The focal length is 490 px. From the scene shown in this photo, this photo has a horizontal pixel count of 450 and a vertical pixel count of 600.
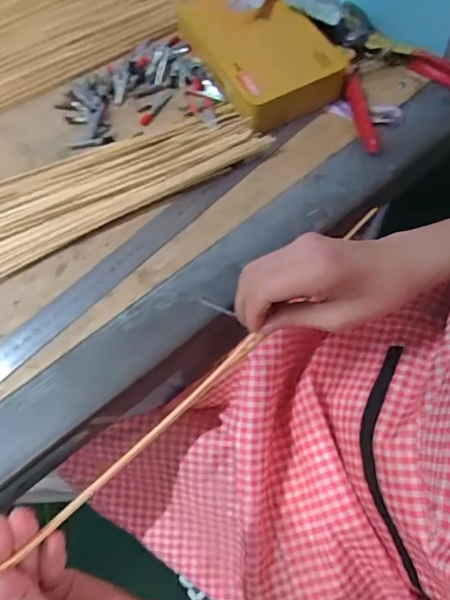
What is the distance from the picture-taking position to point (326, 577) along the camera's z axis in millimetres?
412

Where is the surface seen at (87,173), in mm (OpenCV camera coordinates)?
(-127, -118, 457)

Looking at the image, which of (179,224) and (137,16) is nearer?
(179,224)

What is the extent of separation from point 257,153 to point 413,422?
0.891 ft

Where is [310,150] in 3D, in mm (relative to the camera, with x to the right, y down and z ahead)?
(83, -144, 467)

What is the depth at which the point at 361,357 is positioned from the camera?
44.1 centimetres

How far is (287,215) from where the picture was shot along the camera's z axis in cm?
43.7

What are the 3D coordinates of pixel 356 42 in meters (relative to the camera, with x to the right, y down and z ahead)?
(0.136, -0.266, 0.499)

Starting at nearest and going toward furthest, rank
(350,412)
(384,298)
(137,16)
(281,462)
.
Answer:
(384,298) < (350,412) < (281,462) < (137,16)

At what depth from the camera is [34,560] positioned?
0.262 metres

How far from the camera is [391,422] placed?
38.1 centimetres

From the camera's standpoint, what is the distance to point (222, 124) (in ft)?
1.529

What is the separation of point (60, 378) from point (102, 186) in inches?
6.97

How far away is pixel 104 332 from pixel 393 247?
0.775 feet

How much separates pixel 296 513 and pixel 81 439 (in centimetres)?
20.2

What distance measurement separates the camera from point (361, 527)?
0.404m

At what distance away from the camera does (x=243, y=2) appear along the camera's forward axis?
48.6cm

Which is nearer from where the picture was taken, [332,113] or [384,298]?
[384,298]

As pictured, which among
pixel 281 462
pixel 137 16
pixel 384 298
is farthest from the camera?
pixel 137 16

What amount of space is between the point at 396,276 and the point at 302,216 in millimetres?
128

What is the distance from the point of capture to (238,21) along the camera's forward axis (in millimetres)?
495

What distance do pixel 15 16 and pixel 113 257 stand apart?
33.7cm

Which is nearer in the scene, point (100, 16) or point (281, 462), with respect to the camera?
point (281, 462)
